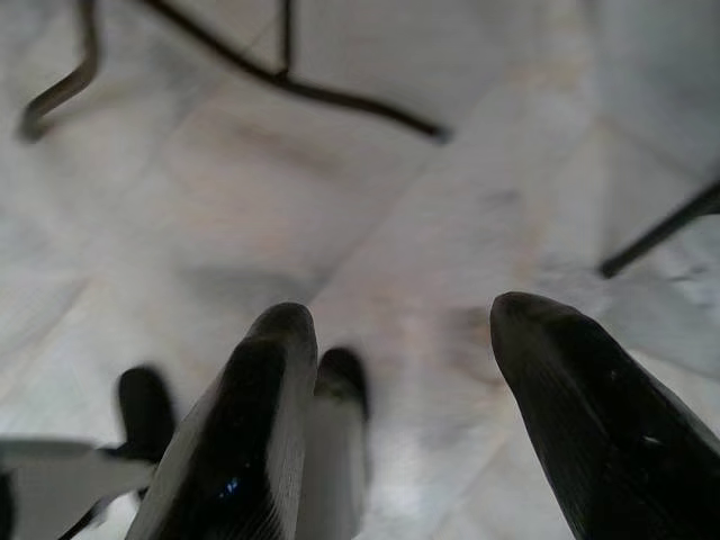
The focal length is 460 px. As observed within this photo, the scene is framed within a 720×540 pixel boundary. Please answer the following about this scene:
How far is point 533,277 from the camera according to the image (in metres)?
0.626

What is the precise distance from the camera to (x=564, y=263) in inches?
24.74

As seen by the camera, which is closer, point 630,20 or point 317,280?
point 317,280

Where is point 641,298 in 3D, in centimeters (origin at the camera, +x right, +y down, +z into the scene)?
(38.3, 4.3, 62.1)

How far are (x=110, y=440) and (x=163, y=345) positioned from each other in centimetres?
14.7

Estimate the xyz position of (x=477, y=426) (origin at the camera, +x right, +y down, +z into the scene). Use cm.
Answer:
(15.5, 21.3, 60.8)

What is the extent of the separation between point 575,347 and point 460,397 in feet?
1.884

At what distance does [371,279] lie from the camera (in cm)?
63.4

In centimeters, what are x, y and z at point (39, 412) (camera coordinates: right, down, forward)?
(-45.1, 20.3, 63.7)

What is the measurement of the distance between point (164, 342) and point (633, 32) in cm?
98.4

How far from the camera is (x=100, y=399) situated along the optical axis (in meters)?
0.634

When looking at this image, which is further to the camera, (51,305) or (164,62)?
(164,62)

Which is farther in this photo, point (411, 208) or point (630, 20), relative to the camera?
point (630, 20)

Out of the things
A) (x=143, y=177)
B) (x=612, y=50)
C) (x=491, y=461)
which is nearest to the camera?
(x=491, y=461)

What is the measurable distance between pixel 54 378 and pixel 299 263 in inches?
15.07

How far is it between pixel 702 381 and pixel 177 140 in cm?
83.4

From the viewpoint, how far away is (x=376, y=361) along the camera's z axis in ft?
2.040

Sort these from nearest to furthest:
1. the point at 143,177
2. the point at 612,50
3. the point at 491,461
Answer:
the point at 491,461, the point at 143,177, the point at 612,50

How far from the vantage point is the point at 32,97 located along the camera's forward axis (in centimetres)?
77.9

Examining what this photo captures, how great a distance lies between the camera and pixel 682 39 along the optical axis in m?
0.863

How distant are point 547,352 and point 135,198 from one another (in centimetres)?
72.9

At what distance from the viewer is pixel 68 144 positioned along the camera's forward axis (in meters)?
0.740

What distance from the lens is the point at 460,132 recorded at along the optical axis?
692mm
